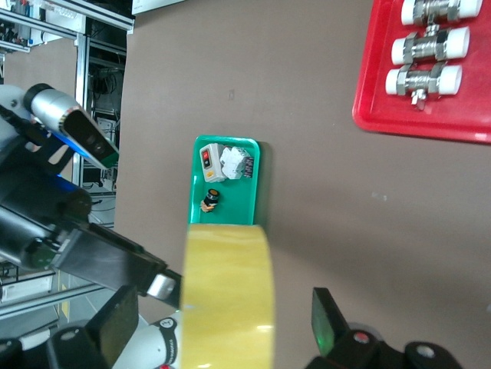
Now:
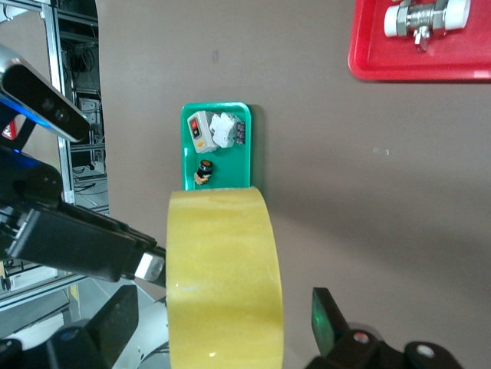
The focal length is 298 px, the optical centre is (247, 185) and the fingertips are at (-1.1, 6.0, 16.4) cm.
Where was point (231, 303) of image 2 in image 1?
[232, 321]
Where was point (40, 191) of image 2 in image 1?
[75, 212]
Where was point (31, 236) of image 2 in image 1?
[71, 251]
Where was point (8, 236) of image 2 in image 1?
[48, 249]
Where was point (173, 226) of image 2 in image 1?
[189, 253]
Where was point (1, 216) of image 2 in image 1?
[45, 231]
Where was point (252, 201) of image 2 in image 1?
[256, 238]
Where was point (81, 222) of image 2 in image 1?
[109, 242]
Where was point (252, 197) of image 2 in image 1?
[255, 234]
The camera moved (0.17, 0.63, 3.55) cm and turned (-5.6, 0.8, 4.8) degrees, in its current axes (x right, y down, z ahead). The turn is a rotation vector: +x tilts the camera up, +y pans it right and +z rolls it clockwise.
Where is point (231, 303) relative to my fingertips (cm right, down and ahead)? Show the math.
Match in image 1: (232, 321)
Lens distortion: small, but the parallax is too slight for a reliable depth
Depth ≈ 13.1 cm
Right of the camera = (x - centre x) × depth / focal length = (231 - 247) × 13.1 / 298 = -0.7 cm
Down from the camera = (y - centre y) × depth / focal length = (303 - 185) × 13.1 / 298 = 5.2 cm
Offset = (right, down, depth) - fingertips = (-0.7, 5.2, 13.1) - (-1.1, 6.0, 16.4) = (0.4, -0.8, -3.3) cm
Between the fingers? maybe
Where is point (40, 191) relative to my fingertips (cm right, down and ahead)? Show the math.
Match in image 1: (75, 212)
Lens distortion: small
Corrected for the turn = (75, 212) rotated by (5.6, -0.8, -4.8) degrees = (72, 197)
Parallax in x = 72 - 40 = 32 px
Pixels from centre = 72 - 247 = -175 px
Depth = (focal length × move right - pixels from centre × move ahead) / parallax = (298 × 0.17 - (-175) × 3.55) / 32 = (50.66 - (-621.25)) / 32 = 671.91 / 32 = 21.0 cm
Right of the camera ≈ -14.8 cm
Down from the camera ≈ 0.4 cm
Offset = (right, down, depth) - fingertips = (-14.8, 0.4, 21.0) - (-1.1, 6.0, 16.4) = (-13.7, -5.6, 4.6) cm
Between the fingers? no
